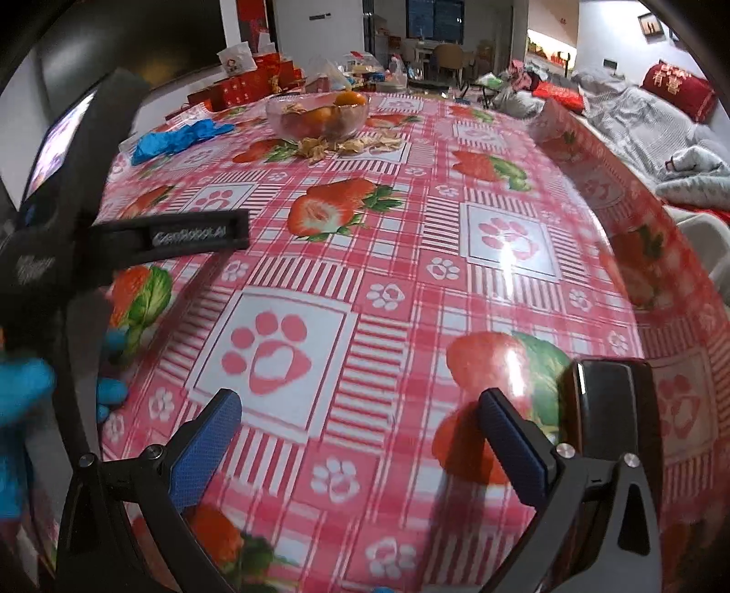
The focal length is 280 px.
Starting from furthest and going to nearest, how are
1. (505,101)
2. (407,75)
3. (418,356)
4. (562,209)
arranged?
(505,101) → (407,75) → (562,209) → (418,356)

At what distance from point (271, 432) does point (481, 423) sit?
0.295 ft

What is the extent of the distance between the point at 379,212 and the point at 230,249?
11.5cm

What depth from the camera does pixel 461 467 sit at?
9.7 centimetres

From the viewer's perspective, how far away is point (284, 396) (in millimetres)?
119

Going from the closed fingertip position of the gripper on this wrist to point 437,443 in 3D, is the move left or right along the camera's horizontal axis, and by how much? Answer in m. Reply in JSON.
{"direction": "right", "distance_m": 0.032}

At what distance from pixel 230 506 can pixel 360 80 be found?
119.5 centimetres

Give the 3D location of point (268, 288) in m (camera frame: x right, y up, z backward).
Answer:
(-0.051, 0.013, -0.156)

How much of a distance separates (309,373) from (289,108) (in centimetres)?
33.5

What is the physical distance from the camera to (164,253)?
0.091 meters

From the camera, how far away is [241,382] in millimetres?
123

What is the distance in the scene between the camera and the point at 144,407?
0.373 ft

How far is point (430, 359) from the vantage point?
0.417 ft

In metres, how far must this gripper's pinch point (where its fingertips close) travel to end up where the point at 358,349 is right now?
0.019

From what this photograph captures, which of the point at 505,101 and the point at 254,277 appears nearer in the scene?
the point at 254,277

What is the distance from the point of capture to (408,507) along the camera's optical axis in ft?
0.294

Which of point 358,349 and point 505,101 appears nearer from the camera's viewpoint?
point 358,349

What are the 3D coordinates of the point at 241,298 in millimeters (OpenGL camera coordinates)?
(-67, 8, -154)

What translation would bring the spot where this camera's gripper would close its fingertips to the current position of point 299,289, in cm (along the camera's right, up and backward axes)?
(-3.3, 4.9, -2.5)

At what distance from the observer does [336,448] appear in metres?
0.106

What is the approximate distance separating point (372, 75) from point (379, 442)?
1.191 metres

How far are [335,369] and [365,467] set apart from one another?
0.153ft

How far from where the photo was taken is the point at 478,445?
0.335 feet

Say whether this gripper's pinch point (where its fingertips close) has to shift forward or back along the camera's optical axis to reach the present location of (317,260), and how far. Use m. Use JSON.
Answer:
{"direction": "forward", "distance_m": 0.038}

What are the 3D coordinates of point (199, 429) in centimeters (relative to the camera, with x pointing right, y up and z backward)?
(-5.2, -3.8, -7.6)

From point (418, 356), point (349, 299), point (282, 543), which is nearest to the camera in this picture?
point (282, 543)

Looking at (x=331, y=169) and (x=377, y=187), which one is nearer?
(x=377, y=187)
